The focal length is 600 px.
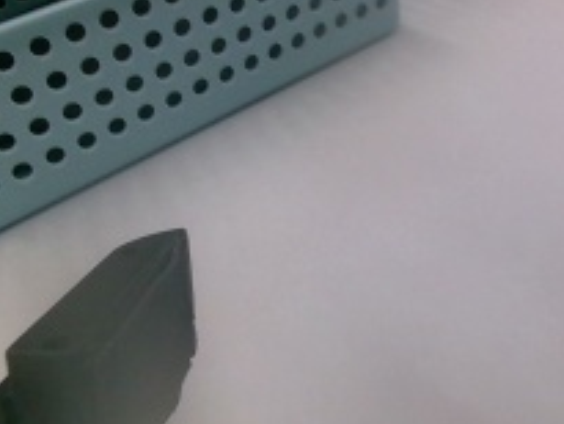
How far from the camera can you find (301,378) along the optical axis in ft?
0.641

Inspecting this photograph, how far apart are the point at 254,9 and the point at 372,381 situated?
0.192 m

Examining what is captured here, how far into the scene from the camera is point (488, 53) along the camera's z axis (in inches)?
12.54

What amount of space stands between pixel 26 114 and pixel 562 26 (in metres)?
0.281

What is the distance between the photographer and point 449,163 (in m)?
0.258

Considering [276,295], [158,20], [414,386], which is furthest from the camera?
[158,20]

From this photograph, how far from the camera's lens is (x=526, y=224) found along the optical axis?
8.73 inches

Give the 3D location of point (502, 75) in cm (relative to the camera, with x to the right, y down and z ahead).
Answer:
(11.5, -7.1, 30.1)

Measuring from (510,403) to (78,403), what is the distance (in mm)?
143

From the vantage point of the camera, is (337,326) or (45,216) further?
(45,216)

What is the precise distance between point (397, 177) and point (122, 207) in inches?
4.98

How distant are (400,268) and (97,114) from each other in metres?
0.154

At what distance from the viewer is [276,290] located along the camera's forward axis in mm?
226

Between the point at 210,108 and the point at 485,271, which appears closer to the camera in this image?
the point at 485,271

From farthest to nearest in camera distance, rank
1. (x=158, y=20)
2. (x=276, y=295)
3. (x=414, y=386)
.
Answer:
(x=158, y=20), (x=276, y=295), (x=414, y=386)

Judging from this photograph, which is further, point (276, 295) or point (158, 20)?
point (158, 20)

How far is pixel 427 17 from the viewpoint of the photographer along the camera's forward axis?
36.5 cm

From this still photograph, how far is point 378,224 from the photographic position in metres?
0.240

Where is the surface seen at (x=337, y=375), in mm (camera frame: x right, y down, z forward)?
(18, 53, 193)

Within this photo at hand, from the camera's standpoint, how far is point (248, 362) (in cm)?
20.5

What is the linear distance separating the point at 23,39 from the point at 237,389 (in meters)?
0.160

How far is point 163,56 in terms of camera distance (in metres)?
0.285

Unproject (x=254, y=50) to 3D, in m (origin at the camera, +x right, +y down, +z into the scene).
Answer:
(-0.013, -0.082, 0.310)
